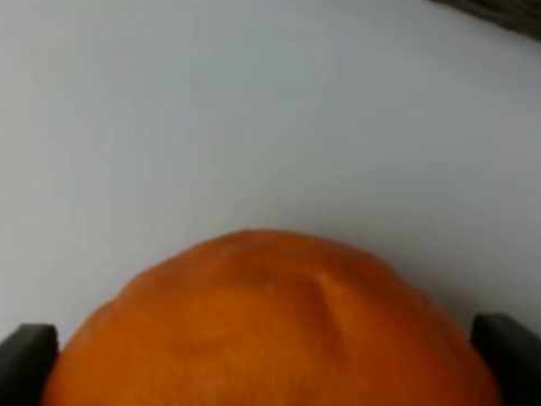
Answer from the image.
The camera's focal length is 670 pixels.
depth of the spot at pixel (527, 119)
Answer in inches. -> about 6 in
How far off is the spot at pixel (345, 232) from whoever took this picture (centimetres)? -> about 15 cm
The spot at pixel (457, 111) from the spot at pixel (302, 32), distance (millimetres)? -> about 40 mm
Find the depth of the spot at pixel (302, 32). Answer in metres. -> about 0.16 m
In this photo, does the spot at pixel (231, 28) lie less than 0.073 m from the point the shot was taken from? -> no
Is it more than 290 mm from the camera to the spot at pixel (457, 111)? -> no
